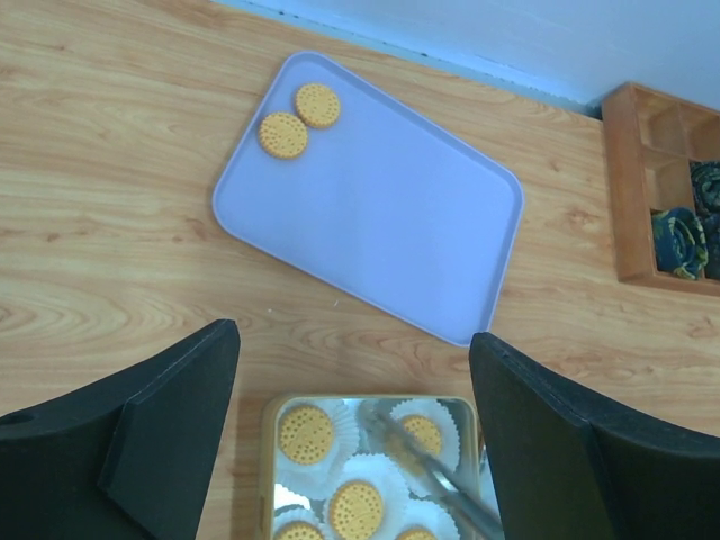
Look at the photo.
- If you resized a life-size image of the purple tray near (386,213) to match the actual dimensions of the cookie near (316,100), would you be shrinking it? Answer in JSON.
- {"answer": "yes"}
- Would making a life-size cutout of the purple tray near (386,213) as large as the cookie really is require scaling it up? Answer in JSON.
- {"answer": "no"}
